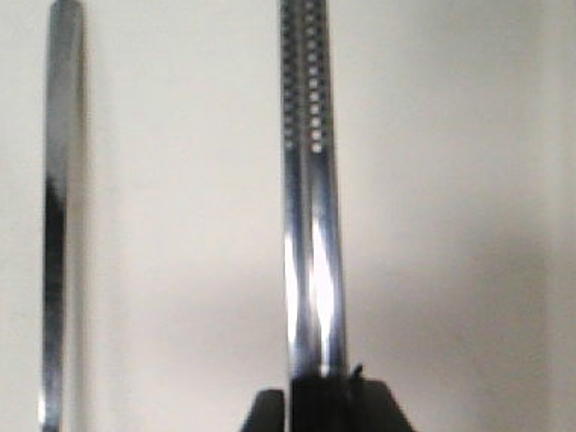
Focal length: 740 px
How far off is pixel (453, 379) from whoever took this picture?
The depth is 18.5cm.

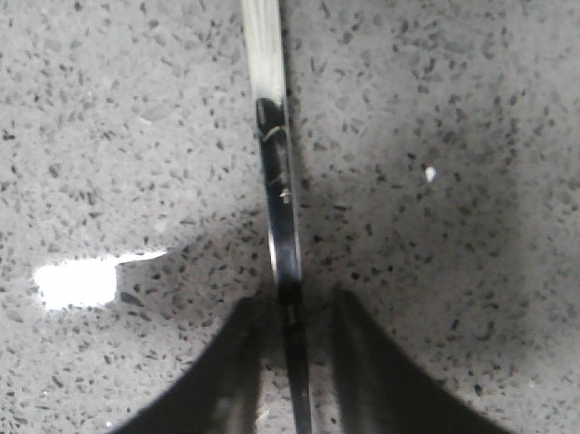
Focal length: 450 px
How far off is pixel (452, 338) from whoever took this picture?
The depth is 12.7cm.

